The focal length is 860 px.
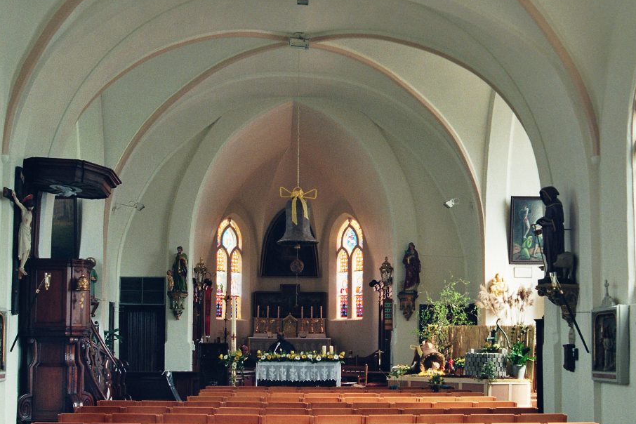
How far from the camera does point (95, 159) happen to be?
64.0ft

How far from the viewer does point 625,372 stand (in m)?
11.5

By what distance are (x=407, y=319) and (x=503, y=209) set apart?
460 centimetres

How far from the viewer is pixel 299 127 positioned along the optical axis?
26.0 meters

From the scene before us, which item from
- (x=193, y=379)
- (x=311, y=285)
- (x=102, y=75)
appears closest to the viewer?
(x=102, y=75)

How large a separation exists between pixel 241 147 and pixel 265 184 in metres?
4.08

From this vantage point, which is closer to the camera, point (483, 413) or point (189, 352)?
point (483, 413)

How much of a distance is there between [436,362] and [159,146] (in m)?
9.53

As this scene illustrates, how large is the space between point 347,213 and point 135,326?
30.7ft

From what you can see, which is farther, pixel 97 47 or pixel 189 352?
pixel 189 352

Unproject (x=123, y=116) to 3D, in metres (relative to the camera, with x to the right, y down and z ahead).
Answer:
(-4.45, -2.19, 19.57)

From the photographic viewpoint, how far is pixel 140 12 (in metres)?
14.1

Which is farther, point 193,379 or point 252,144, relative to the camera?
point 252,144

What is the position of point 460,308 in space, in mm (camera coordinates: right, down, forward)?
(3522, 2395, 21317)

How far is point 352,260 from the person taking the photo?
29.8 m

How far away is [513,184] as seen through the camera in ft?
70.6

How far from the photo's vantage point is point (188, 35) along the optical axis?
53.2ft

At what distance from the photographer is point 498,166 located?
21120mm

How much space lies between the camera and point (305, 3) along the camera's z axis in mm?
15711

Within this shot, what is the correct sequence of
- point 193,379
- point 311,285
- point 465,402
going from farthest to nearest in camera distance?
point 311,285 > point 193,379 > point 465,402

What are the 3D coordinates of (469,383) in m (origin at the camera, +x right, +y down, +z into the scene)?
(3.05, 3.44, 17.19)

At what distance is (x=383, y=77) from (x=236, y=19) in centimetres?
526

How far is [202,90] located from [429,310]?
27.2 ft
